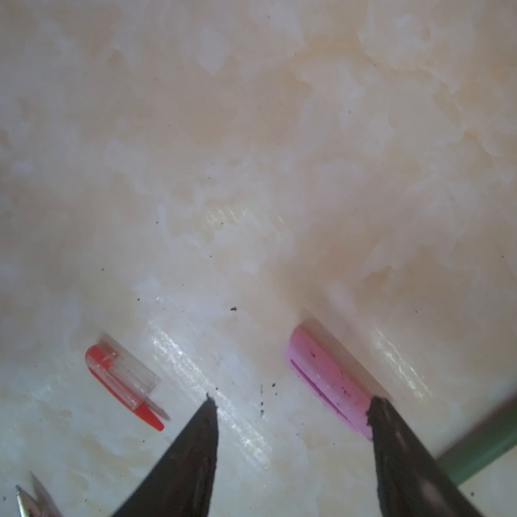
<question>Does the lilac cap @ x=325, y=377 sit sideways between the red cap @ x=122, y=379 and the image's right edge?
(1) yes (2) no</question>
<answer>(1)</answer>
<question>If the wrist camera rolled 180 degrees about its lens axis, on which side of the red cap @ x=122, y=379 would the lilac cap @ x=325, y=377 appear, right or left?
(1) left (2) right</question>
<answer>(1)</answer>
